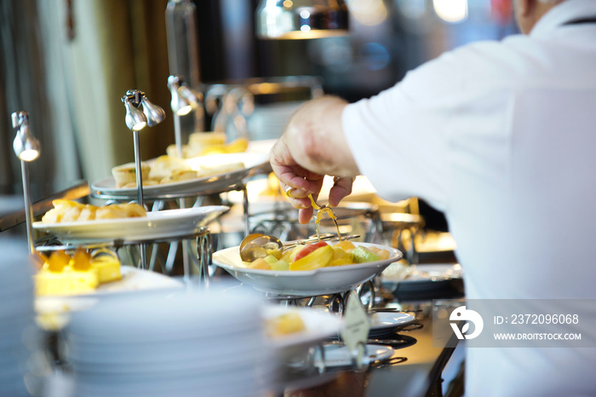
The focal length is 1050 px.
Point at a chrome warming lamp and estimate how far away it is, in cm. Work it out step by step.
Pixel: (183, 108)
Edges: (181, 76), (185, 280)
Size in the image = sqrt((185 - 181)^2 + (280 - 76)^2) = 204 px
True size ≈ 44.2 cm
Distance from the camera = focal length * true size / size in the image = 1050 * 44.2 / 204 = 227.5 cm
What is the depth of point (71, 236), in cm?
164.9
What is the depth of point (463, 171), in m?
1.46
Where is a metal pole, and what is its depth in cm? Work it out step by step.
Pixel: (140, 188)
Edges: (136, 130), (145, 268)
Size in the image = sqrt((145 - 136)^2 + (268 - 130)^2) = 138 px
True size ≈ 25.2 cm
Distance from the camera = focal length * true size / size in the image = 1050 * 25.2 / 138 = 191.7 cm
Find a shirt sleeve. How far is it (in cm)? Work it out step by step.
Pixel: (409, 131)
Edges: (382, 196), (447, 53)
Size in the image = sqrt((447 - 382)^2 + (196 - 53)^2) = 157 px
True size ≈ 22.0 cm
Distance from the camera = focal length * true size / size in the image = 1050 * 22.0 / 157 = 147.1 cm
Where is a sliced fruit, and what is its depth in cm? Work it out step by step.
Pixel: (314, 259)
Edges: (289, 269), (332, 251)
Size in the image = sqrt((332 - 289)^2 + (269 - 251)^2) = 47 px
True size ≈ 7.4 cm
Distance from the camera = focal length * true size / size in the image = 1050 * 7.4 / 47 = 165.3 cm
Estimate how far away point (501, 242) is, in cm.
147.0
